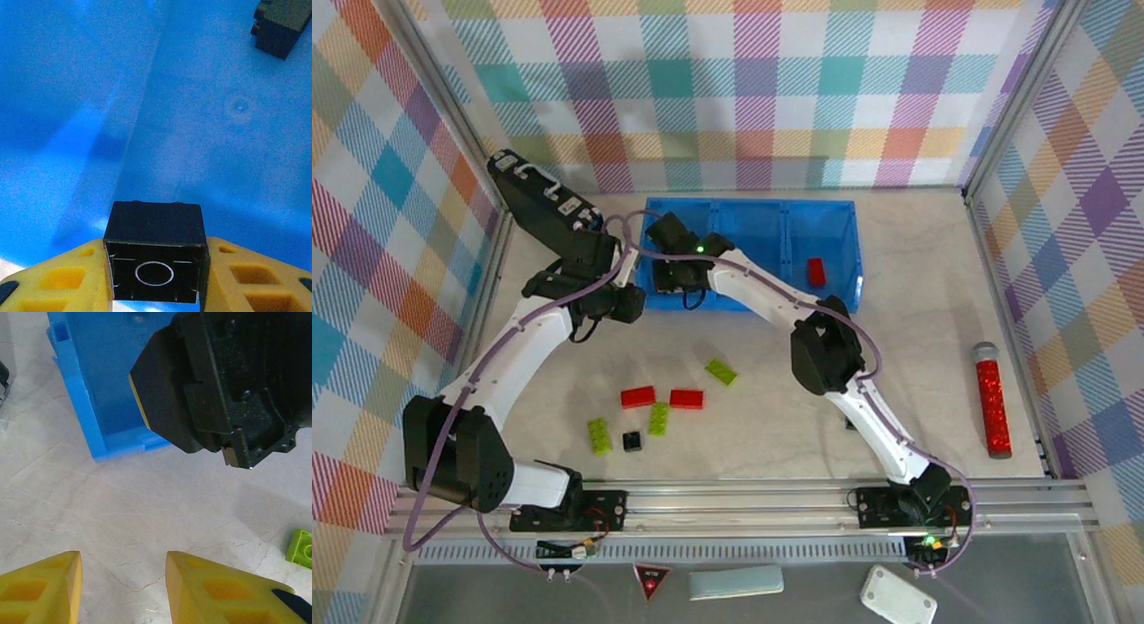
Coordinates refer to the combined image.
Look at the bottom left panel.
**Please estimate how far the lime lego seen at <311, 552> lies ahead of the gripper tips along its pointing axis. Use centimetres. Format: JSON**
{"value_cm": 10.5}

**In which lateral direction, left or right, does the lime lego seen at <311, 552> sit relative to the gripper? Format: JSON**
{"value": "right"}

